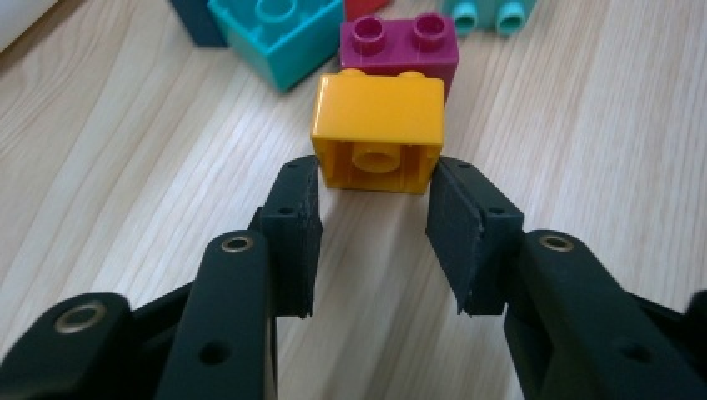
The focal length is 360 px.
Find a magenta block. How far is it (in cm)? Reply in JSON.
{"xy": [389, 47], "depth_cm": 9.9}
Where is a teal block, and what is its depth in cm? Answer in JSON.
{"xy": [280, 32], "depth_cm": 11.3}
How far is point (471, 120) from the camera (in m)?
0.122
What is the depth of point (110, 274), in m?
0.112
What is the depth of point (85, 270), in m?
0.112
